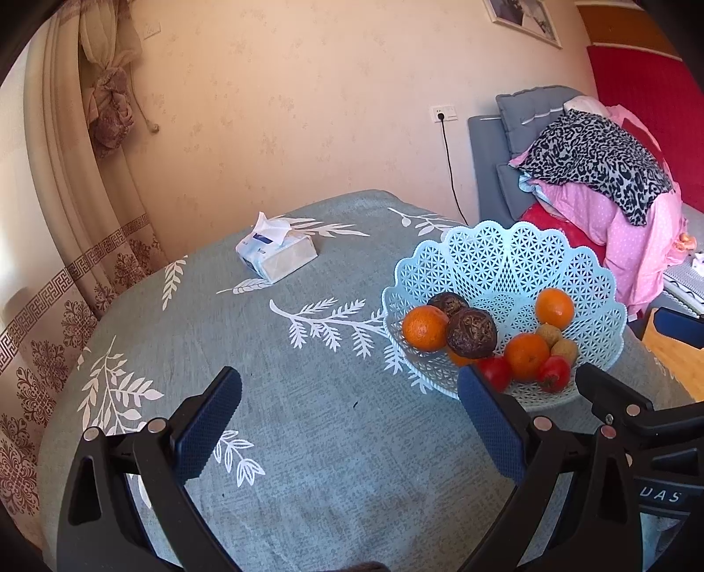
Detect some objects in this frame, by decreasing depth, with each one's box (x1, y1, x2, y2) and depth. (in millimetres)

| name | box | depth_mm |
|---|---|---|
| gray cushion | [496, 164, 536, 221] | 1219 |
| white wall socket | [430, 105, 458, 123] | 1184 |
| gray cushion | [496, 86, 583, 158] | 1038 |
| tissue pack | [236, 213, 317, 284] | 386 |
| light blue plastic basket | [382, 221, 627, 411] | 268 |
| dark brown round fruit | [427, 292, 469, 318] | 236 |
| orange fruit | [402, 305, 449, 352] | 195 |
| orange fruit | [535, 288, 575, 330] | 188 |
| dark brown round fruit | [447, 308, 498, 359] | 172 |
| red tomato | [475, 356, 512, 392] | 167 |
| orange fruit | [504, 333, 550, 382] | 166 |
| red tomato | [537, 356, 571, 393] | 137 |

